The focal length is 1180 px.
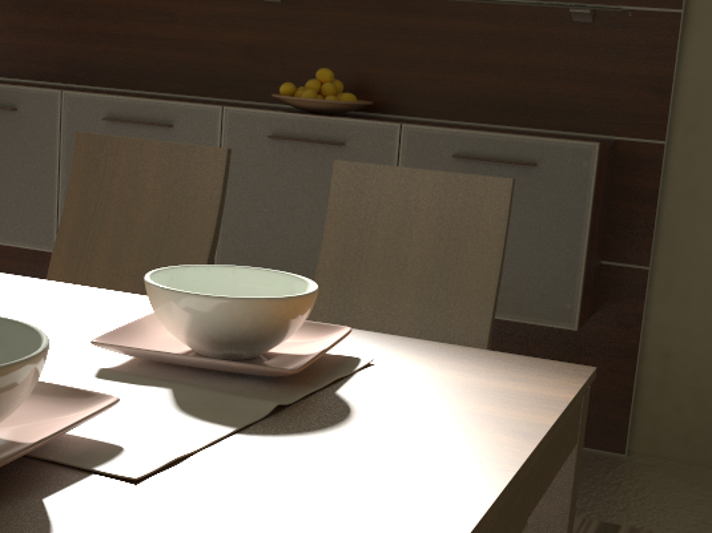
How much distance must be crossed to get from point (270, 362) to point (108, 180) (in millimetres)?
1021

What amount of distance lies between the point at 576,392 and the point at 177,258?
1.04 metres

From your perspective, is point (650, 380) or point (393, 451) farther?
point (650, 380)

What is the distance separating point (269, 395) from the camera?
144cm

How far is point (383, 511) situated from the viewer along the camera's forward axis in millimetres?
1104

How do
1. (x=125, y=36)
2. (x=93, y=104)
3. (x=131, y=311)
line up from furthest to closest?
1. (x=125, y=36)
2. (x=93, y=104)
3. (x=131, y=311)

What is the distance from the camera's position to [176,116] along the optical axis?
3940mm

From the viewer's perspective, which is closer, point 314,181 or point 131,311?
point 131,311

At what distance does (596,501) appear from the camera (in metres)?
3.45

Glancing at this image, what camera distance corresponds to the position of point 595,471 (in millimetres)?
3727

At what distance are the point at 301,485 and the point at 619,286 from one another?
2.84 metres

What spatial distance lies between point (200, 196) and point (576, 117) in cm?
180

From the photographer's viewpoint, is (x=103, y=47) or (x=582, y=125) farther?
(x=103, y=47)

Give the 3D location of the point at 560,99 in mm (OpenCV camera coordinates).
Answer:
(664, -542, 3829)

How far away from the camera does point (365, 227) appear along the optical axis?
227cm

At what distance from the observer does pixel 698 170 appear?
3.75 m

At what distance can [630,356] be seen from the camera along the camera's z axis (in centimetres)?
386

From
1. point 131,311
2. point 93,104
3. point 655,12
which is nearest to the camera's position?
point 131,311

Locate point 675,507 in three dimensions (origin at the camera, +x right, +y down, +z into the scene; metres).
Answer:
(0.94, 0.71, 3.46)

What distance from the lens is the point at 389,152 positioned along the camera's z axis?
12.1 ft

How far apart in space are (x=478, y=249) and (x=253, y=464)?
1.08m

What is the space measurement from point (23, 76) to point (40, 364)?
360 cm

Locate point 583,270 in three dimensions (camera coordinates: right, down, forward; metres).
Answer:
(0.68, 0.01, 3.53)
